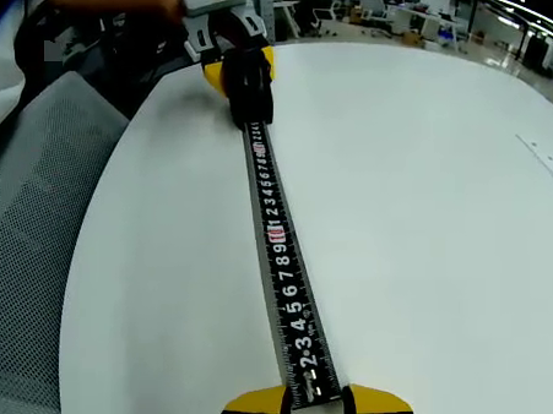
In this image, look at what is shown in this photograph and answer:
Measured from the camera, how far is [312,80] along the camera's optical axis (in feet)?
1.215

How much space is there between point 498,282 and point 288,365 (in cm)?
14.8

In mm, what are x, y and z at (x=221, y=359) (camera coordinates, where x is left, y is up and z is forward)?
(34, -82, 124)

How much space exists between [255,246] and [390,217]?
0.094 m

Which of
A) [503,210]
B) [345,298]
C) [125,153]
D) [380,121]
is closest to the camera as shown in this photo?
[345,298]

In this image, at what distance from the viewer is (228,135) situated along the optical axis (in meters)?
0.276

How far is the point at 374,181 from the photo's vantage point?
7.53 inches

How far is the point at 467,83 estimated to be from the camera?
0.366 metres

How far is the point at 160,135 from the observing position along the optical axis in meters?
0.315

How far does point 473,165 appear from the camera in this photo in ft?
0.626

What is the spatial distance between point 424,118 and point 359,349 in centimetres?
27.0

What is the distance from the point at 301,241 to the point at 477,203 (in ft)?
0.481

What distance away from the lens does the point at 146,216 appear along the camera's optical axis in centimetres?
20.5

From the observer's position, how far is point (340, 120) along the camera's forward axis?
0.271m

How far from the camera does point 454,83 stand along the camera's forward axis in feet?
1.178

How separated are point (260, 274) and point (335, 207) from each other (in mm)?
71

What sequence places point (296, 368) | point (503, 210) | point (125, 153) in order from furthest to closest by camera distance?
point (125, 153)
point (503, 210)
point (296, 368)

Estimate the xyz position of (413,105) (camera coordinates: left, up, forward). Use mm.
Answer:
(-170, 141, 289)

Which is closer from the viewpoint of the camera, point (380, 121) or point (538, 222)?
point (538, 222)

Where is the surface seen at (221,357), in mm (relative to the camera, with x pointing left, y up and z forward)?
(34, -81, 125)

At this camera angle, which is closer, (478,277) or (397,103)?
(478,277)

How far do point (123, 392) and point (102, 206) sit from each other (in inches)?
7.35
